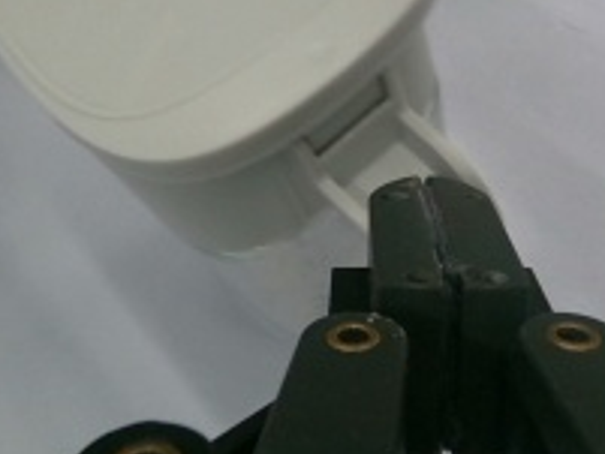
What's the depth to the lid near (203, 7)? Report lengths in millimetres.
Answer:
121 mm.
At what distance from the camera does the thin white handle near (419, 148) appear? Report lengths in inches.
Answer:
4.9 in.
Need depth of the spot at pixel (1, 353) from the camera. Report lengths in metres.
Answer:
0.234 m.
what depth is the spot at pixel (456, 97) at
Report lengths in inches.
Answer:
8.9 in.
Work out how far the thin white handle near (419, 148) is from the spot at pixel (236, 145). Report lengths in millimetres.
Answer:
37 mm.
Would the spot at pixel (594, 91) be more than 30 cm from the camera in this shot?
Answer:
No.
